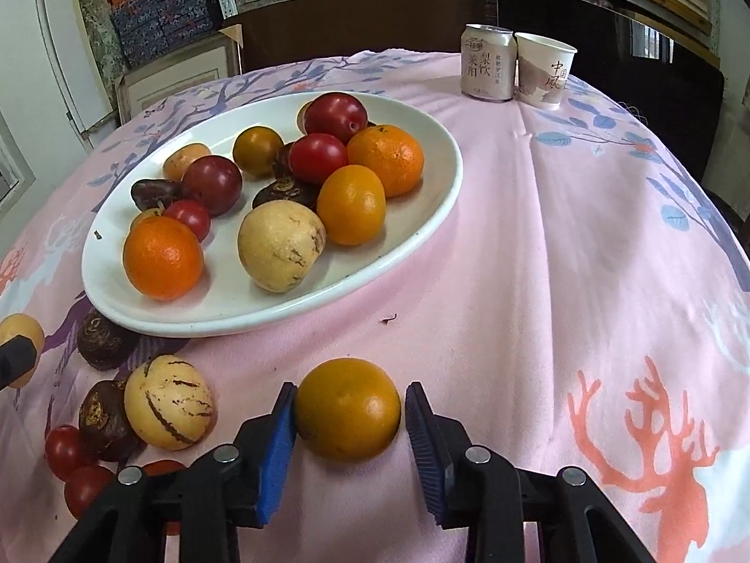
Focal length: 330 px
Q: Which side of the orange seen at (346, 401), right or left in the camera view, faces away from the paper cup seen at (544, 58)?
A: left
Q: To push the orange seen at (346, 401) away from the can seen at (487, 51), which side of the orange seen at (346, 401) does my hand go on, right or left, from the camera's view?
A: right
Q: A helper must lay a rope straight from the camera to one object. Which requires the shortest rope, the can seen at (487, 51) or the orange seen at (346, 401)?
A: the orange
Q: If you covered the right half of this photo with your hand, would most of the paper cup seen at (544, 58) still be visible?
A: no
